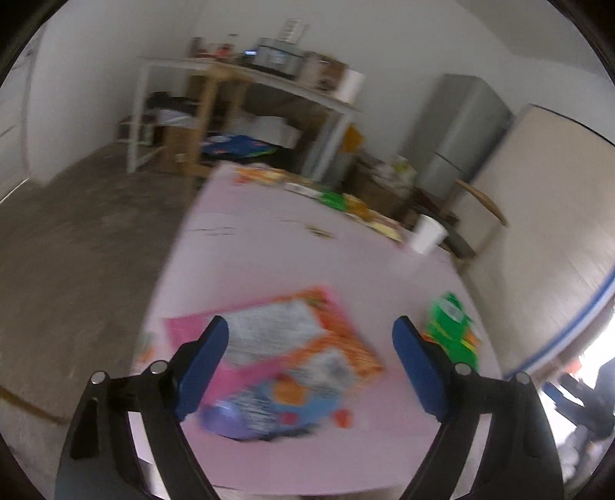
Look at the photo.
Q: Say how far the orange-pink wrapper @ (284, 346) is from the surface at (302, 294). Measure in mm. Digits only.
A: 78
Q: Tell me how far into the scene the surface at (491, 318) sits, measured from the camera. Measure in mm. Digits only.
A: 1150
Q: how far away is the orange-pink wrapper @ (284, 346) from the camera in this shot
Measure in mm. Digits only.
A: 232
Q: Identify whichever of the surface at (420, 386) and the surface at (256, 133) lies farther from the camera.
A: surface at (256, 133)
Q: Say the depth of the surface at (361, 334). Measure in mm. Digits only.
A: 290
